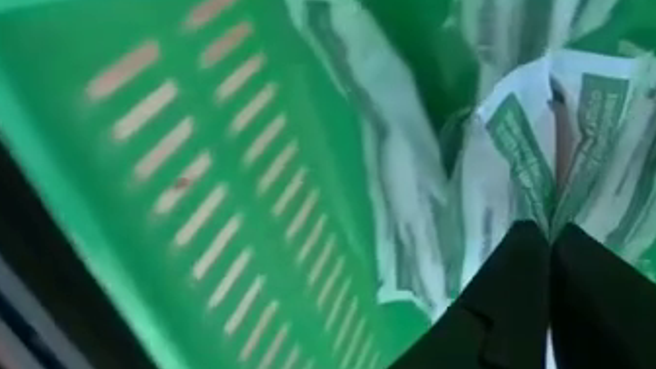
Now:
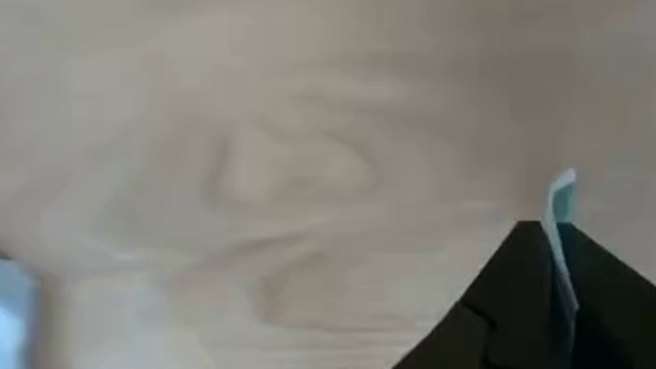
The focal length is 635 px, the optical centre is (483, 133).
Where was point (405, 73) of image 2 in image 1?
out of view
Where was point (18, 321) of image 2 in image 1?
out of view
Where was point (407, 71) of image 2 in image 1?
out of view
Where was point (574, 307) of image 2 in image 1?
on the gripper
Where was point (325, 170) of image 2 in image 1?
out of view
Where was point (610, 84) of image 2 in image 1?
out of view
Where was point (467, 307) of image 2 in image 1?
on the gripper
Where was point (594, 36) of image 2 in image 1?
out of view
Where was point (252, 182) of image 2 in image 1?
out of view
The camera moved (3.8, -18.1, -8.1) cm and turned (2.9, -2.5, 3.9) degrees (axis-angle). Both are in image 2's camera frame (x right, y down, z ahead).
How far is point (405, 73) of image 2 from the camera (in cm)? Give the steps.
In image 1: out of view, so can't triangulate
Depth ≈ 10.2 cm
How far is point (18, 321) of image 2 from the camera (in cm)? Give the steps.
In image 1: out of view, so can't triangulate
Depth ≈ 12.9 cm
